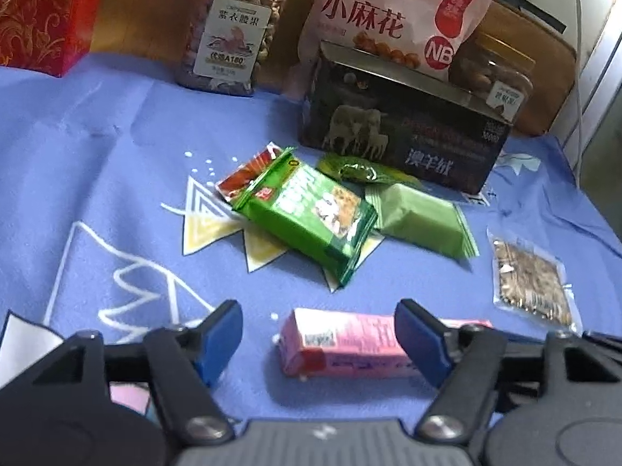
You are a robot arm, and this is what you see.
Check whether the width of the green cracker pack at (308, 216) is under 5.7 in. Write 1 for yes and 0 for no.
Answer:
1
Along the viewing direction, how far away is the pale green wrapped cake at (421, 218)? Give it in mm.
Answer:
About 285 mm from the camera.
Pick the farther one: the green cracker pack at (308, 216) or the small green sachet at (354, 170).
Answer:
The small green sachet is more distant.
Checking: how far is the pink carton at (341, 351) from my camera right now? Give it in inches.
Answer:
Approximately 6.2 in.
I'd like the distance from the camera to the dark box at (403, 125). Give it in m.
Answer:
I'd say 0.362 m.
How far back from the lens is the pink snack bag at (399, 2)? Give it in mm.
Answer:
The depth is 420 mm.
